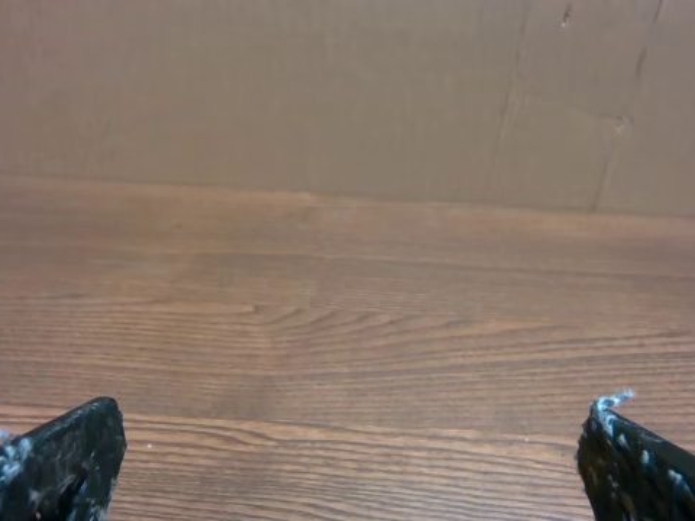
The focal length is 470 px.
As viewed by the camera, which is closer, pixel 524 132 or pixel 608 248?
pixel 608 248

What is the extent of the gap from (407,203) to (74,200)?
40.6cm

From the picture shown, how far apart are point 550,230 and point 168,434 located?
464 mm

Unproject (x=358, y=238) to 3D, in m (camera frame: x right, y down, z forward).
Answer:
(0.012, -0.025, 0.516)

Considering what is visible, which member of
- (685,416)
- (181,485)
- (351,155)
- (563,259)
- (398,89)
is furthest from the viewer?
(351,155)

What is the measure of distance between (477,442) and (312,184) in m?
0.409

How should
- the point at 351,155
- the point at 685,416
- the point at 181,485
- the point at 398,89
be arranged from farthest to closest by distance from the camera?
the point at 351,155, the point at 398,89, the point at 685,416, the point at 181,485

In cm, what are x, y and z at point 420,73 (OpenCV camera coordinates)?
(8.5, -21.8, 54.3)

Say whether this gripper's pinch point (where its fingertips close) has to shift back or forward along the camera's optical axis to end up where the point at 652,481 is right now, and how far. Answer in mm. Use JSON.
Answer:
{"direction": "back", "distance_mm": 23}

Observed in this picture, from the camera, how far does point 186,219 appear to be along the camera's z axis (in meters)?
0.539

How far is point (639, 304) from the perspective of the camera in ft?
1.410

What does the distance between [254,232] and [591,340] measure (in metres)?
0.347

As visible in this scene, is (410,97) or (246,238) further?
(410,97)

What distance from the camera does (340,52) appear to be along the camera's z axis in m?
0.537

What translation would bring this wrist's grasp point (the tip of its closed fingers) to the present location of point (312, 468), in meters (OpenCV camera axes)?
(-0.022, 0.087, 0.177)

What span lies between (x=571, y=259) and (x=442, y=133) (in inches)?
8.38

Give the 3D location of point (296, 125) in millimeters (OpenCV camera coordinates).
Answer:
(-63, -166, 580)

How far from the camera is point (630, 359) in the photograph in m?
0.364

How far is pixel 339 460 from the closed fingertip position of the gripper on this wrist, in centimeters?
20.0

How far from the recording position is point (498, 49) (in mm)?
528

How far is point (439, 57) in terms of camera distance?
0.534 metres

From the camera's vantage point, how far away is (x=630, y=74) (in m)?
0.533

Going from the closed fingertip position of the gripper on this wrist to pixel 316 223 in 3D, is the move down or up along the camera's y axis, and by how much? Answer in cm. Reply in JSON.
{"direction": "up", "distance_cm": 7.6}

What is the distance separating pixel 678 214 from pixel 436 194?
326 mm

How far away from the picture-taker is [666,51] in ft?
1.706

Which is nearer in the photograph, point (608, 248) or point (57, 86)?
point (608, 248)

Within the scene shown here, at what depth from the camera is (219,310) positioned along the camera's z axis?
1.298 ft
